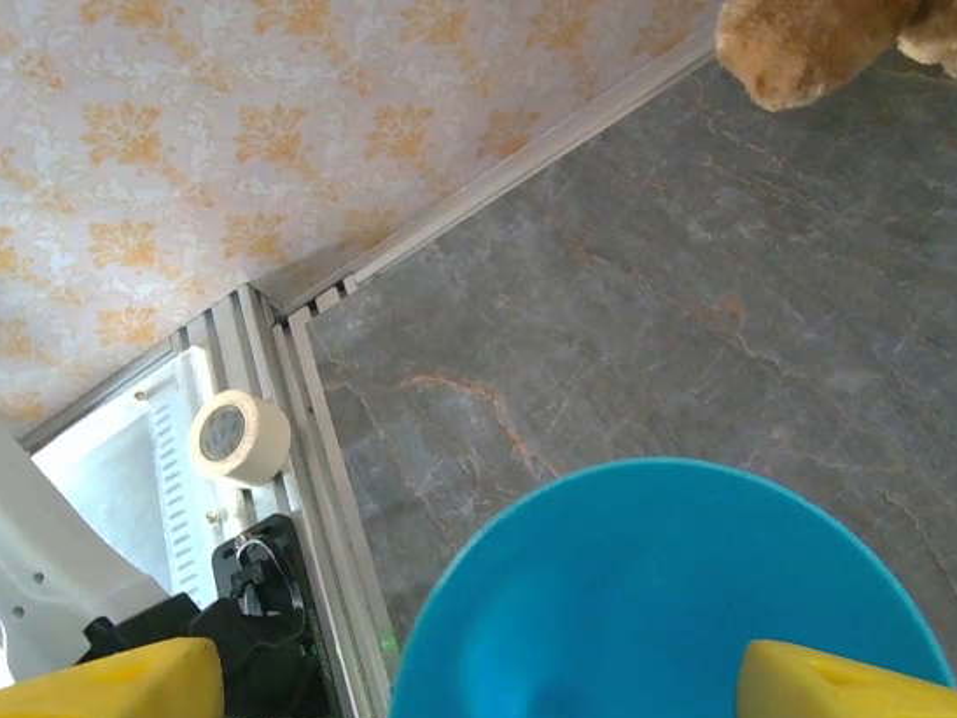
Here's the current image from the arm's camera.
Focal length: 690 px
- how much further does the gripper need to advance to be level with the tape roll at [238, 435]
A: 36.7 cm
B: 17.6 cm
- A
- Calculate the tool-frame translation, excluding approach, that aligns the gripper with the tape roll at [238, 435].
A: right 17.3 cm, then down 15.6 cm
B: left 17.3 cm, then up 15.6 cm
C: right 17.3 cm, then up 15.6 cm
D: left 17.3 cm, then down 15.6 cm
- D
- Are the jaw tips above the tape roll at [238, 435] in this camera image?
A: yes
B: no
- B
